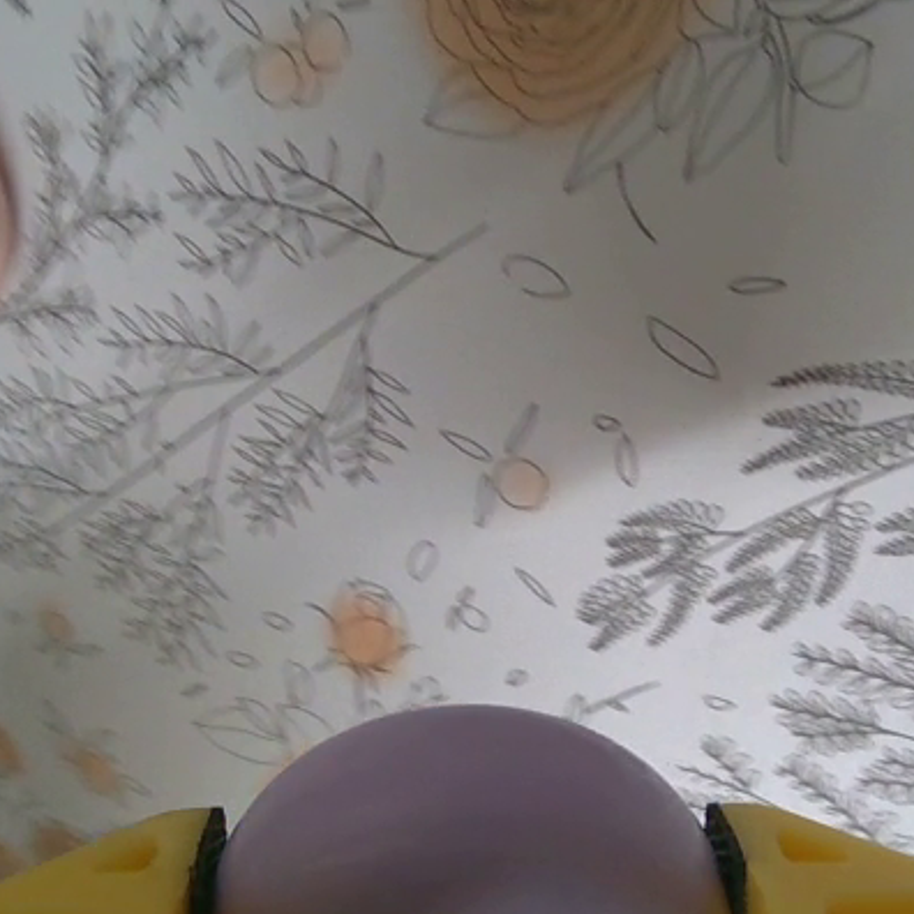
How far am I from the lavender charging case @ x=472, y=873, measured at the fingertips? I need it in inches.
0.8 in
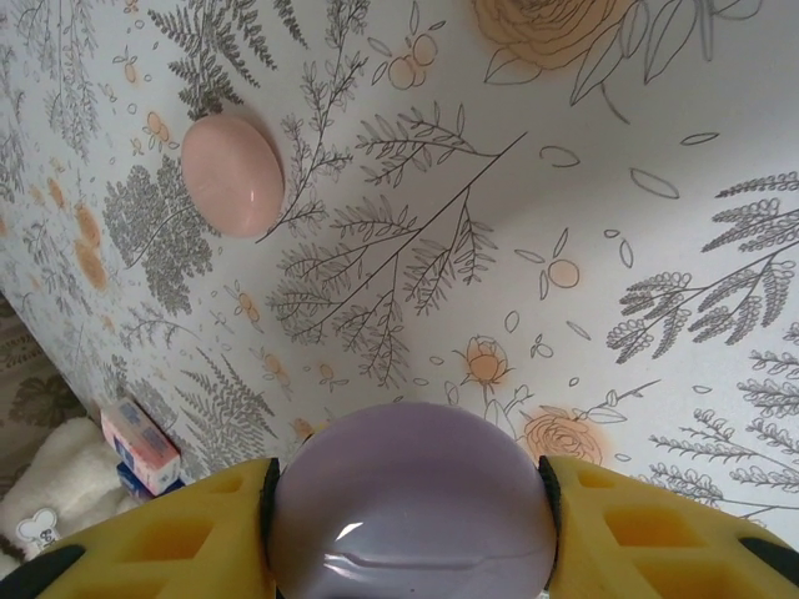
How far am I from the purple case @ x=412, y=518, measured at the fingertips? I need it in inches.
0.8 in
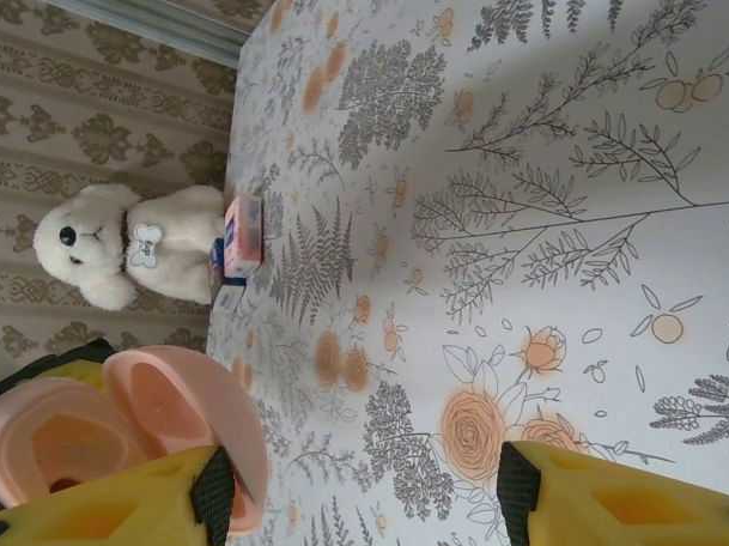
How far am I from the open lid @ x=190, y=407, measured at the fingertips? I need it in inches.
1.4 in
